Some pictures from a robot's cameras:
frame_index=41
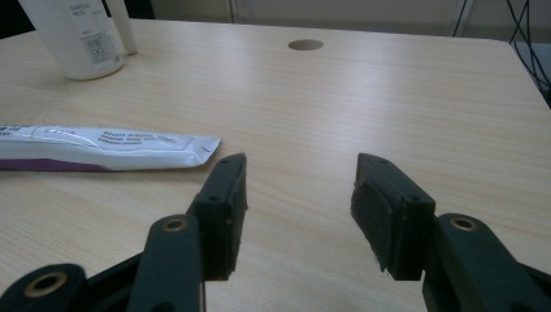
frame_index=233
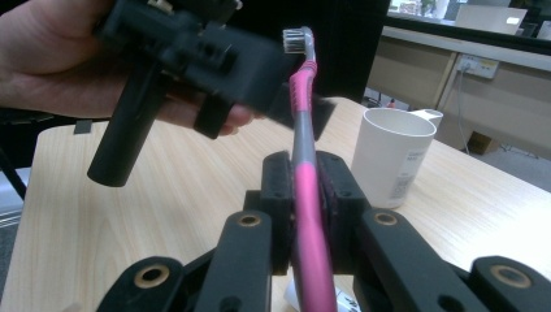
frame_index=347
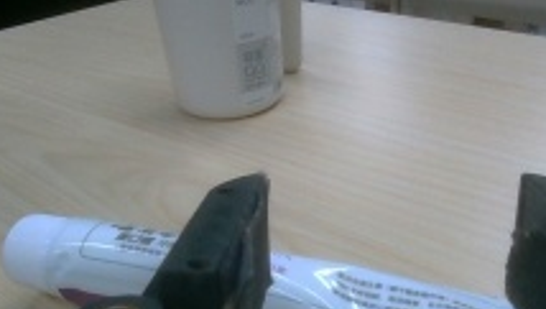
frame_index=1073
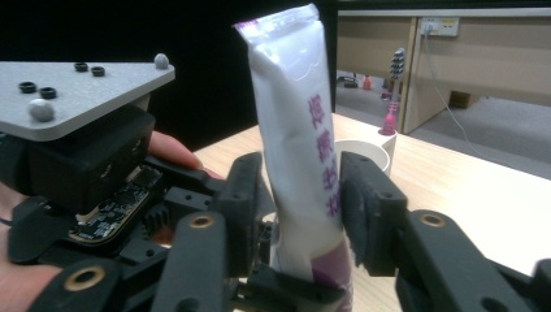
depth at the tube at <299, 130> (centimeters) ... 7.5
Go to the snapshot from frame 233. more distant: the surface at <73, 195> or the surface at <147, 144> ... surface at <147, 144>
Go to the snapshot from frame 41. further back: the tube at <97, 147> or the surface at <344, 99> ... surface at <344, 99>
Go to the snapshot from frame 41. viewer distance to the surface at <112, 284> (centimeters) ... 6.2
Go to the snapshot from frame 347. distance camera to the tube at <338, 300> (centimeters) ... 17.0
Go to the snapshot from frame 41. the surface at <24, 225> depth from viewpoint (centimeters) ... 16.9
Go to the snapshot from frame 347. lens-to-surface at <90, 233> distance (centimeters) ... 19.7
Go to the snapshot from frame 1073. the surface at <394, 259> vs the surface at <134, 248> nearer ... surface at <394, 259>
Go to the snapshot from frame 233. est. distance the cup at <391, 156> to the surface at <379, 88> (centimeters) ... 174.6
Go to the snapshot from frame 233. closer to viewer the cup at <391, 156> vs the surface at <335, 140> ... cup at <391, 156>
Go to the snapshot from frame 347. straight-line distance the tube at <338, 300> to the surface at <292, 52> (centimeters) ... 25.4
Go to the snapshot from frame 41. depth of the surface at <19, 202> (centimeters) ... 18.4
